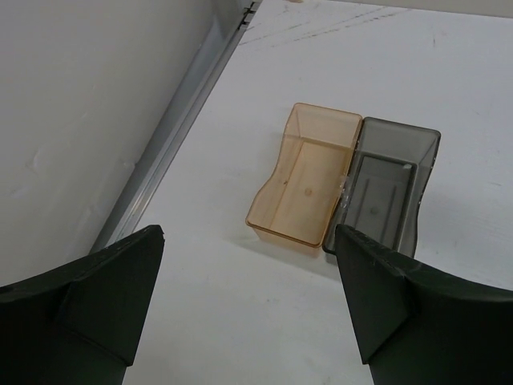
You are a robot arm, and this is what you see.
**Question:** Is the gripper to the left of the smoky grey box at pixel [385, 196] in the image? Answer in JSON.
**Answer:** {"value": true}

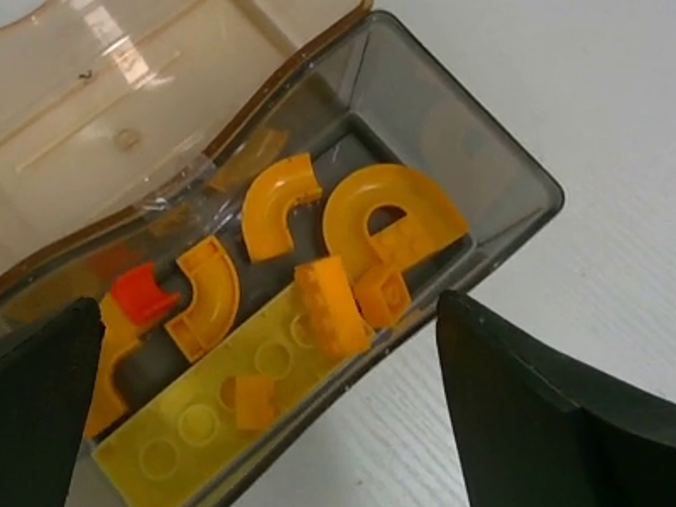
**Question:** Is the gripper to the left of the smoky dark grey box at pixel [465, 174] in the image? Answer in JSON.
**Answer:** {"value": true}

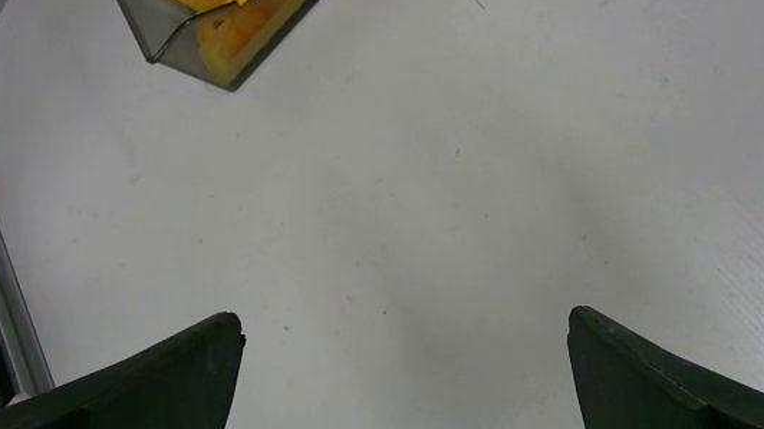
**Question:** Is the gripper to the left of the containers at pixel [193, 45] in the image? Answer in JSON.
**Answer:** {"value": false}

